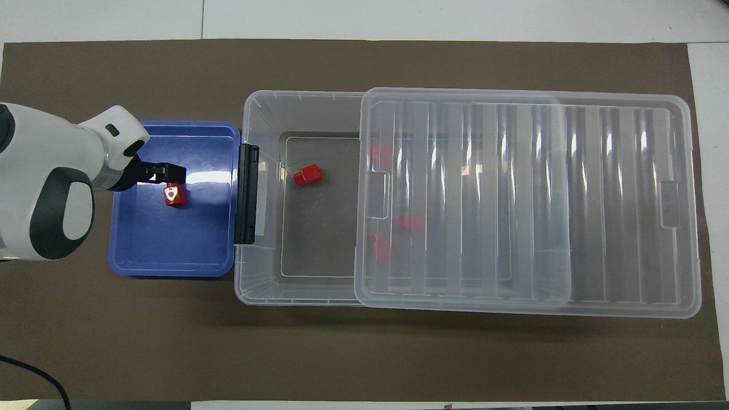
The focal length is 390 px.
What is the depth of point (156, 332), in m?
0.817
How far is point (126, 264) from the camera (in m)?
0.830
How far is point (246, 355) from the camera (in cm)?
81.7
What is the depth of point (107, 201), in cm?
85.3
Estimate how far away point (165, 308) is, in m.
0.825
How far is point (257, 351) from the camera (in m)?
0.820
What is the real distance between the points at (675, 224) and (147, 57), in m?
1.121
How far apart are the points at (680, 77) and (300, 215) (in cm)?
91.3
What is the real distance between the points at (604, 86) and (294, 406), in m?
0.979
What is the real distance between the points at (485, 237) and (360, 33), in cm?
55.3
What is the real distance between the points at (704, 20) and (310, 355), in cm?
117.7
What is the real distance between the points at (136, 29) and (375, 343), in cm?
90.1
